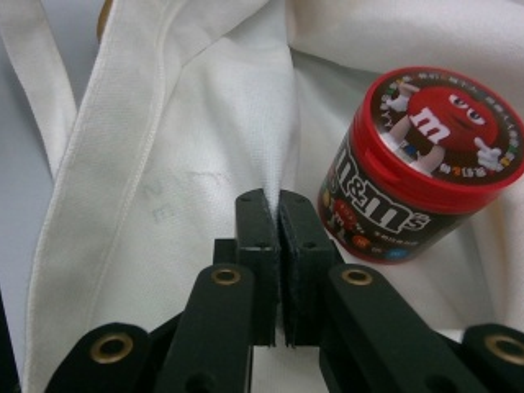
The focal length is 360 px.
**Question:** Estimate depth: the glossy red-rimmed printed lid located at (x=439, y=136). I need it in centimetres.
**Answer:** Looks like 12.9 cm.

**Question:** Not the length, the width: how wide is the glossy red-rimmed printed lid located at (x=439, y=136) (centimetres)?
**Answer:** Best guess: 5.9 cm.

